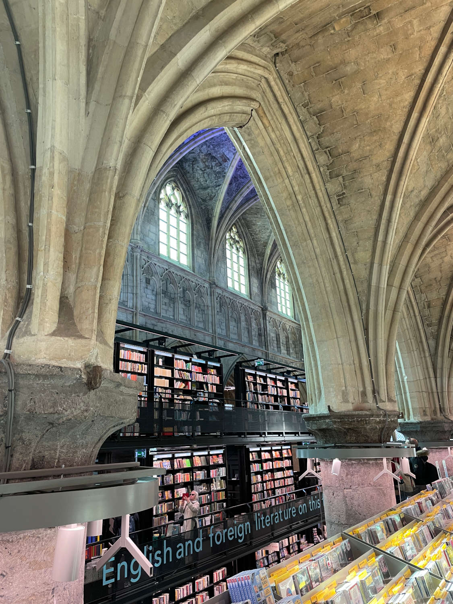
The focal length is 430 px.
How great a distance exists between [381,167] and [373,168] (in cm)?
12

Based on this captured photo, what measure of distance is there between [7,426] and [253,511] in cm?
568

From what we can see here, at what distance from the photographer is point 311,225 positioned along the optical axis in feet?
22.2

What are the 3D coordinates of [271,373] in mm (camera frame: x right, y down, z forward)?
(1454, 2326, 14133)

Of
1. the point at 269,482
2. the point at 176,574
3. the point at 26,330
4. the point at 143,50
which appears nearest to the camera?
the point at 26,330

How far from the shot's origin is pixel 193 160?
51.6 feet

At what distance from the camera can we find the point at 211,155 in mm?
15758

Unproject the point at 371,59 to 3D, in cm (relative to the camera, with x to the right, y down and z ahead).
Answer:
(208, -348, 623)

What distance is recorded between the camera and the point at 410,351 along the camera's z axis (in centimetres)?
1088

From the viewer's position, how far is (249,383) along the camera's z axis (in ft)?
42.6

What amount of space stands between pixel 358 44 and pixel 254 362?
10.8 metres

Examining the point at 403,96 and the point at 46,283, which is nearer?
the point at 46,283

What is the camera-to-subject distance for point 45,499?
6.00ft

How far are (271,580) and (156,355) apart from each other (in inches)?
308

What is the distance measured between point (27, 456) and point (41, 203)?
141 centimetres

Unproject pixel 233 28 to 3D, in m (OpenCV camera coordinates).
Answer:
(0.06, -2.37, 3.77)

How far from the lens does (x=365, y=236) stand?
695 cm

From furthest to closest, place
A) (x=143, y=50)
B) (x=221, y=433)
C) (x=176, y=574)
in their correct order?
1. (x=221, y=433)
2. (x=176, y=574)
3. (x=143, y=50)

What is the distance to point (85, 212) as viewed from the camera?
2.76 m

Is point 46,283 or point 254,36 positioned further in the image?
point 254,36

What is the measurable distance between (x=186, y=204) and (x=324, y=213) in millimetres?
9950

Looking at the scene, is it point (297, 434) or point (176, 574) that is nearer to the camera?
point (176, 574)

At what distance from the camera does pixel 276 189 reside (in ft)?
21.8
